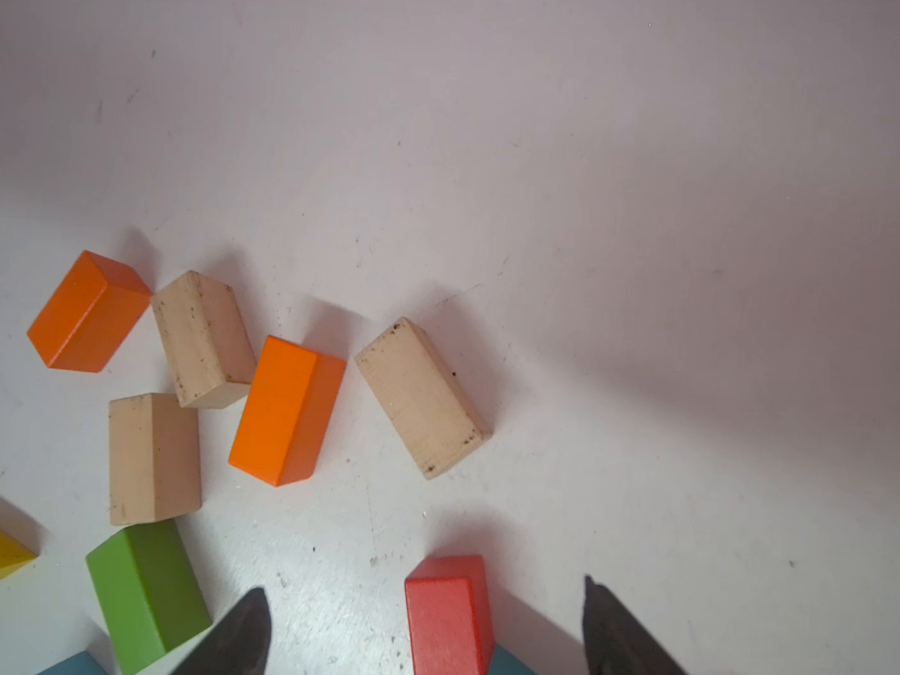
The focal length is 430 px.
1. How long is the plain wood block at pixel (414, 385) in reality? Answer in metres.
0.061 m
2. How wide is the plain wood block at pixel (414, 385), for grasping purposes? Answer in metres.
0.032 m
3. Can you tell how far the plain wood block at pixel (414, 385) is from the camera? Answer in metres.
0.183 m
